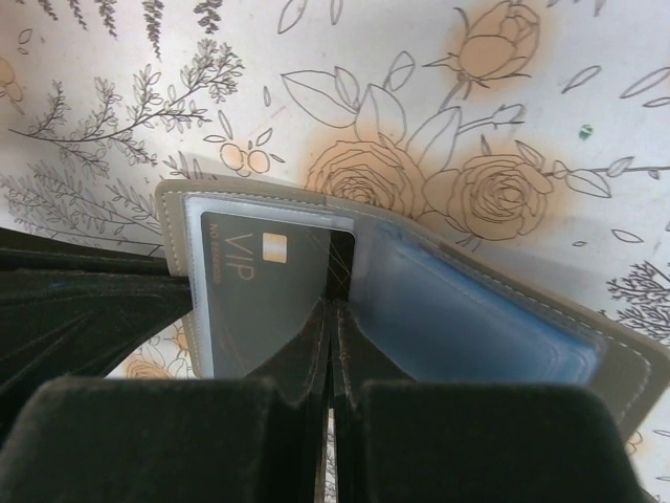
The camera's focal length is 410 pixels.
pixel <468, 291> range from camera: 4 inches
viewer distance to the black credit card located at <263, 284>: 6 inches
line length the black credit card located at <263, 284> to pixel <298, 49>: 3 inches
